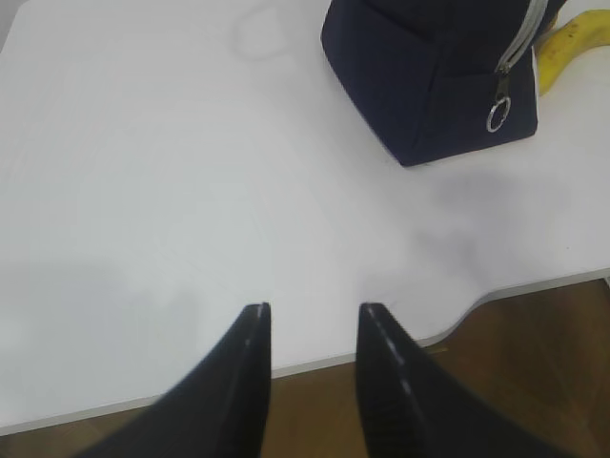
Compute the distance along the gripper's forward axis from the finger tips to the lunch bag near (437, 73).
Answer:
285mm
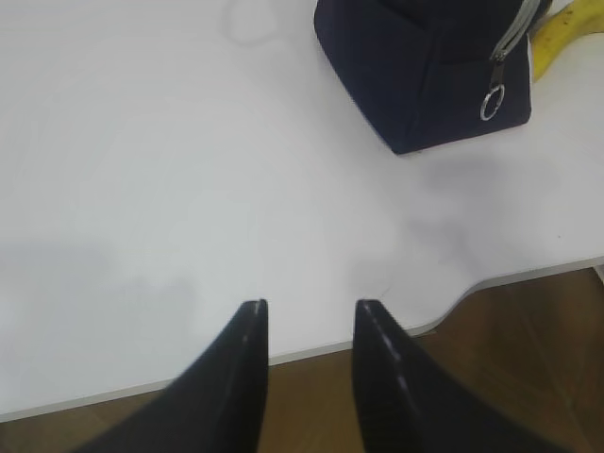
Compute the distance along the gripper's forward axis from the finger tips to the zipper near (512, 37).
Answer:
286mm
